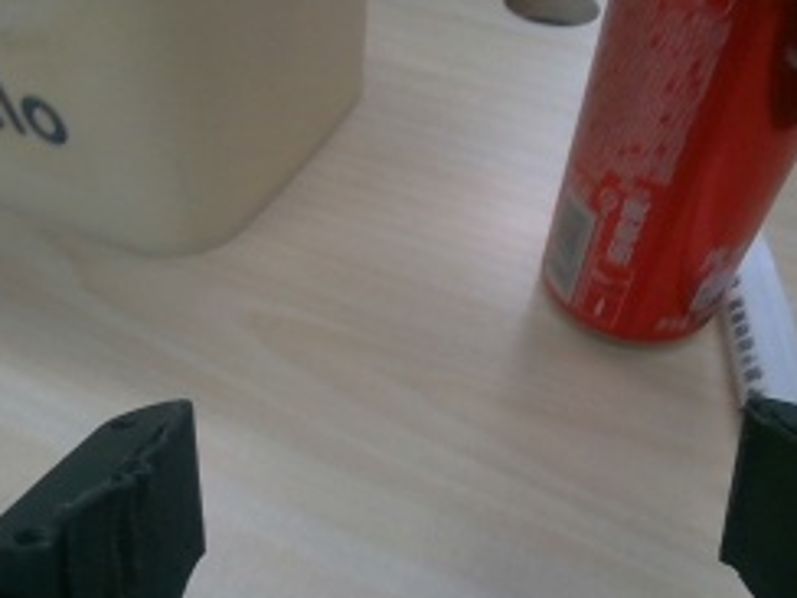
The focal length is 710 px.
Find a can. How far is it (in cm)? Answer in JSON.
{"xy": [716, 66], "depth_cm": 15.1}
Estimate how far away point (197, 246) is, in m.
0.237
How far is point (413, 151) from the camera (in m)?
0.280
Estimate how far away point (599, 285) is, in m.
0.205
